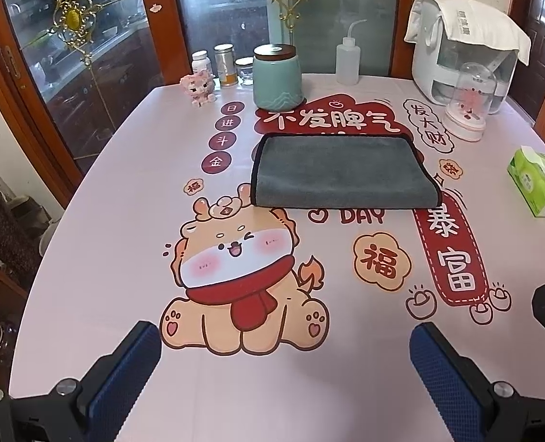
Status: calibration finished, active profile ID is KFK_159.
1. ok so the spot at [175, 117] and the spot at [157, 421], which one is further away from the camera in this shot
The spot at [175, 117] lies farther out.
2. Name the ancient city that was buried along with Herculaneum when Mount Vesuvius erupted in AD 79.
The city was Pompeii.
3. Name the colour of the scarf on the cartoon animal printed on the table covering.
Red
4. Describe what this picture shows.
A pink table covering printed with a cartoon animal and Chinese characters has a dark grey cloth lying on it, with jars, bottles and other items along the back and two gripper fingers at the bottom.
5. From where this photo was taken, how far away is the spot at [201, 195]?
Roughly 18.9 inches from the viewpoint.
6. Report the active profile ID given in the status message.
The active profile ID is KFK_159.
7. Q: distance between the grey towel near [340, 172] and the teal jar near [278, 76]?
Looks like 10.1 inches.
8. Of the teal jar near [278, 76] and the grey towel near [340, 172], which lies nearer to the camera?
Looks like the grey towel.
